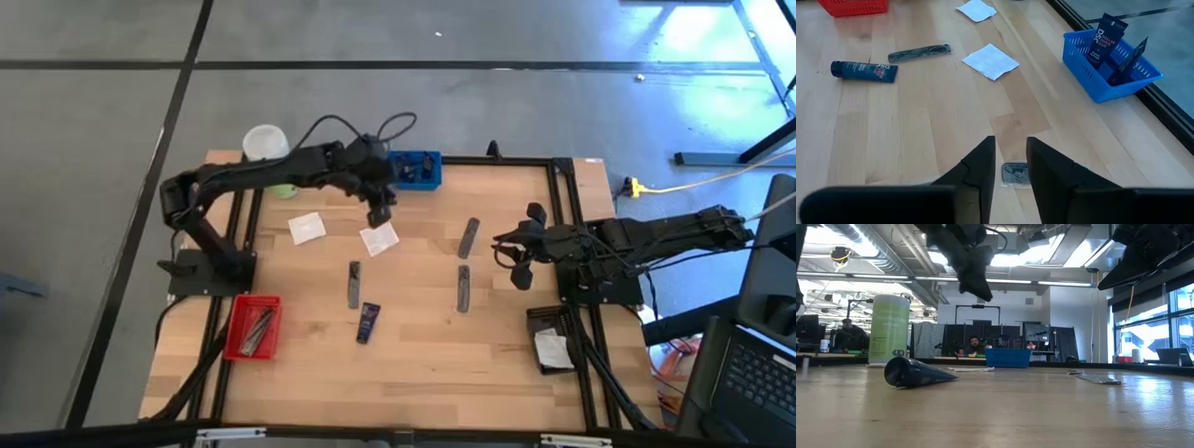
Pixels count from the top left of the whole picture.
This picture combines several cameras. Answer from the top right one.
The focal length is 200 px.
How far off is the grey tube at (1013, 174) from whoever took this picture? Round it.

28 cm.

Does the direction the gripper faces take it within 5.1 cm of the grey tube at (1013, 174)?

No.

